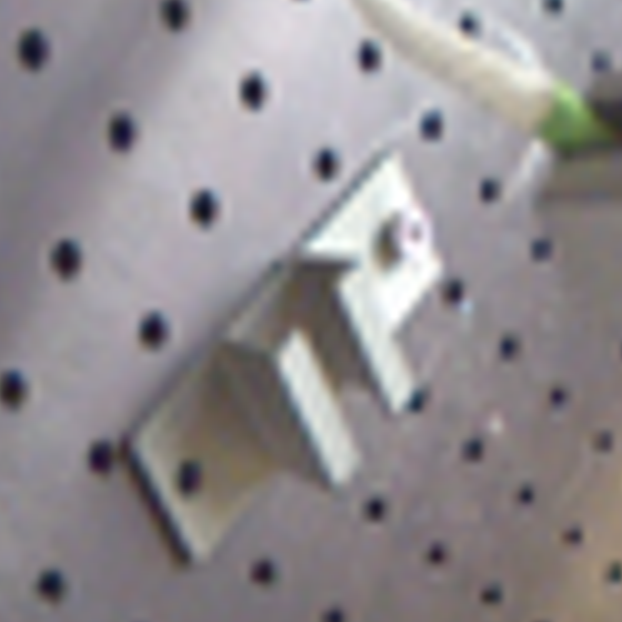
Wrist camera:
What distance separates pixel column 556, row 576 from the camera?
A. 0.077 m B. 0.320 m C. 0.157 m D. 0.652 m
B
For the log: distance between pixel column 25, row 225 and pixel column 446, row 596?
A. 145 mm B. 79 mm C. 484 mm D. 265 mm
A
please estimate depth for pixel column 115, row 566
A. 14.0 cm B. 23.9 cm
B
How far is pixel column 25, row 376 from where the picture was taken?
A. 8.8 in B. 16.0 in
A
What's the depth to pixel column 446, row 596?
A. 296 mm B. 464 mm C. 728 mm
A
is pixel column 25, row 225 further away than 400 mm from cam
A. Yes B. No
B
